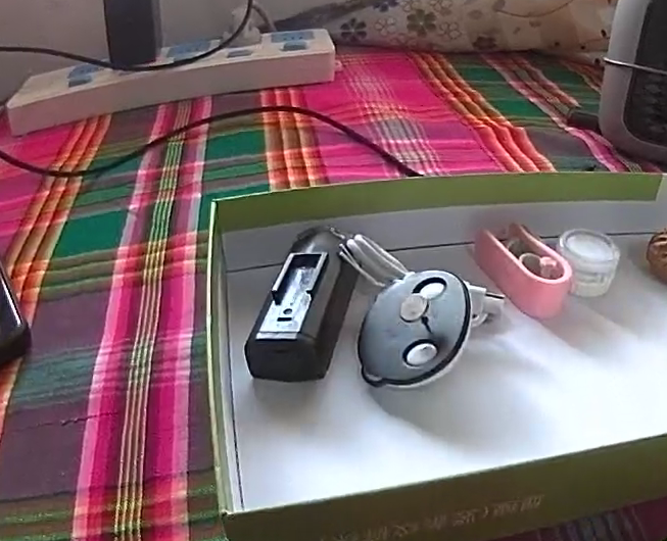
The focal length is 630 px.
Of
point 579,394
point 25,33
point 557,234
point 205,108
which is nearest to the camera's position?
point 579,394

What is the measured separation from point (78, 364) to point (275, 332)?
0.087 m

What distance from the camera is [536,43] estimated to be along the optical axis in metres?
0.527

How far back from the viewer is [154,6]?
441 millimetres

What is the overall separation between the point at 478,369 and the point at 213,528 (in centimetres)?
10.5

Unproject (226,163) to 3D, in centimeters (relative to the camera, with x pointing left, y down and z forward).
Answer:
(6.2, -6.2, 35.5)

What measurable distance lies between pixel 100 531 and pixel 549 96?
0.426 metres

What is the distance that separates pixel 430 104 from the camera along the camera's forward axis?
1.408ft

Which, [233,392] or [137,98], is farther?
[137,98]

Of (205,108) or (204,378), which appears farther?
(205,108)

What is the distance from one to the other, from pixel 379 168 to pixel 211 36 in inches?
12.05

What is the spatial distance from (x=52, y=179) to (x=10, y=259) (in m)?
0.088

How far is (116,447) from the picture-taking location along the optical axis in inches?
7.74

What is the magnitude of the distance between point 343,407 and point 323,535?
64 mm

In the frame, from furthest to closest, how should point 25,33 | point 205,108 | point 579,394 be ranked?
point 25,33, point 205,108, point 579,394

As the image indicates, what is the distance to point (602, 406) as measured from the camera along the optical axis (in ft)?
0.646

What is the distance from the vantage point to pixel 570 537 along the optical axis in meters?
0.158

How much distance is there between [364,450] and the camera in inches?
7.35

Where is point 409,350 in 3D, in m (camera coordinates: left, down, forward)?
(-0.025, 0.026, 0.203)

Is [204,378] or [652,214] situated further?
[652,214]

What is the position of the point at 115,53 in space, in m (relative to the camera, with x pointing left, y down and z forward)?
(0.172, -0.170, 0.447)

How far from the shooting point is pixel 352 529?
140 millimetres

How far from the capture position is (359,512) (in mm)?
137
